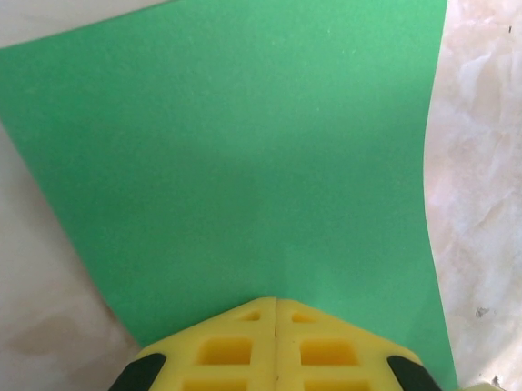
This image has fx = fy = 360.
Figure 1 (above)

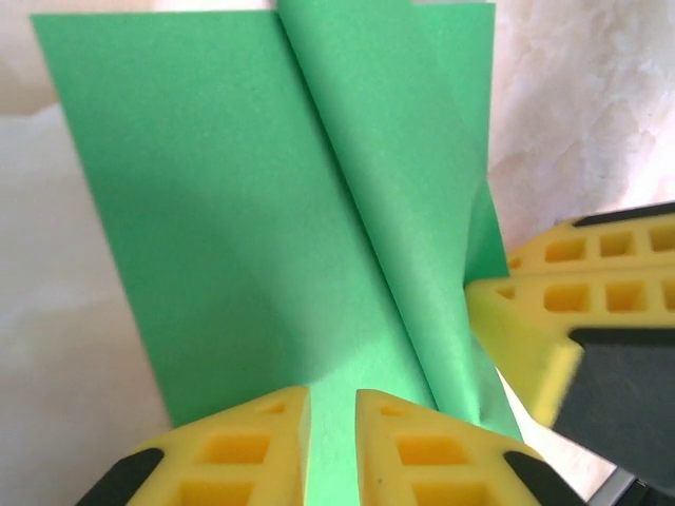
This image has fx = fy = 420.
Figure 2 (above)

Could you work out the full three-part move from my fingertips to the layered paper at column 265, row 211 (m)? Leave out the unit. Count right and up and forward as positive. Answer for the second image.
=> -0.014, 0.044, 0.008
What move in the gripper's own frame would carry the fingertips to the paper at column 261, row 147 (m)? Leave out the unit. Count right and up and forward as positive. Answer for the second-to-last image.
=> -0.004, 0.043, 0.011
